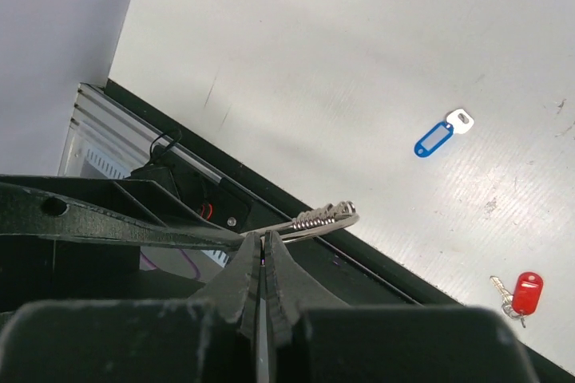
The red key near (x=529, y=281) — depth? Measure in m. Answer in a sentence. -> I'd estimate 0.372 m.
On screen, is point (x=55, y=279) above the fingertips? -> No.
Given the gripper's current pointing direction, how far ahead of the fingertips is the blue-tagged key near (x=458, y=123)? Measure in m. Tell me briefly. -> 0.222 m in the pointing direction.
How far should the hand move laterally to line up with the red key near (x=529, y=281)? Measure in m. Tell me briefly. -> 0.290 m right, approximately.
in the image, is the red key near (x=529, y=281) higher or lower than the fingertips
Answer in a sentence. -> The red key near (x=529, y=281) is lower in the image.
